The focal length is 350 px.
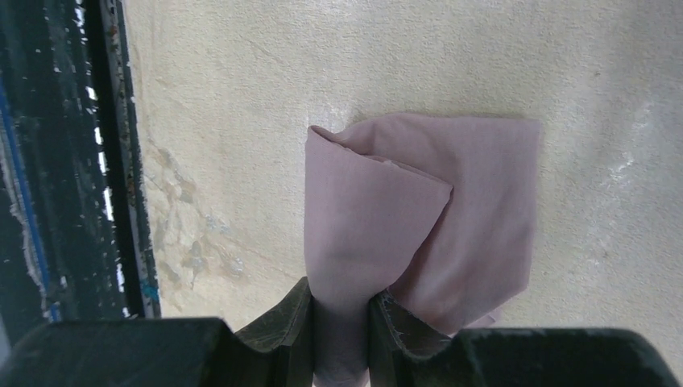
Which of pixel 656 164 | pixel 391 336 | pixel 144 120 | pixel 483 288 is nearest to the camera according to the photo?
pixel 391 336

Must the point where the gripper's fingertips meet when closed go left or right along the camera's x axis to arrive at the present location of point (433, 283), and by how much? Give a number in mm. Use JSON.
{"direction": "right", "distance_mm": 36}

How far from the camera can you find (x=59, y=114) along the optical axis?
0.574 ft

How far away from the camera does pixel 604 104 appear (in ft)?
0.359

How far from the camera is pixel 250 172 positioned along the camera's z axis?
156mm

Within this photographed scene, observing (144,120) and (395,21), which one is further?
(144,120)

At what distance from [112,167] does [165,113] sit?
0.158 feet

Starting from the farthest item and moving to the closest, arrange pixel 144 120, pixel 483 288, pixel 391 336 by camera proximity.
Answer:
pixel 144 120 > pixel 483 288 > pixel 391 336

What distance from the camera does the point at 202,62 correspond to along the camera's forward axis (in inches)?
5.78

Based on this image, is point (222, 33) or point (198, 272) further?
point (198, 272)

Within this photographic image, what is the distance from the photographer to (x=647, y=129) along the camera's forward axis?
108 mm

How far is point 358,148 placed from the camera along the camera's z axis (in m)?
0.130

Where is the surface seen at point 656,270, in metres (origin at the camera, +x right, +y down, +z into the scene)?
(0.107, 0.025, 0.119)

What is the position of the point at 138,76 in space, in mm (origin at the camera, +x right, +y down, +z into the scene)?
(-96, -55, 159)

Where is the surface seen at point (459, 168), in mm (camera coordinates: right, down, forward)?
(39, -10, 122)

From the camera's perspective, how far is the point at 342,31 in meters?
0.126

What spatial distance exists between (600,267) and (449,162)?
67 millimetres

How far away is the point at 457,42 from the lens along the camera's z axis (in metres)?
0.116

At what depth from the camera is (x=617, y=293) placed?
0.125 m

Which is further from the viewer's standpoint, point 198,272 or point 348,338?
point 198,272

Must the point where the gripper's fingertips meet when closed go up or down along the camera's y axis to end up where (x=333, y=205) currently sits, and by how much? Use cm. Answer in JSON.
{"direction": "up", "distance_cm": 3.3}

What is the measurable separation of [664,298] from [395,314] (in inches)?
3.98

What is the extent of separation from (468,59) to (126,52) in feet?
0.484

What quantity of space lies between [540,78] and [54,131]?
224 millimetres

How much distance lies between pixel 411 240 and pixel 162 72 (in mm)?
131

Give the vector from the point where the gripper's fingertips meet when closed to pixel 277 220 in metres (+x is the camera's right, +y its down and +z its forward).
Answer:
(-0.030, -0.026, 0.014)

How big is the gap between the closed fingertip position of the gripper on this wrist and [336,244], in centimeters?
4.1
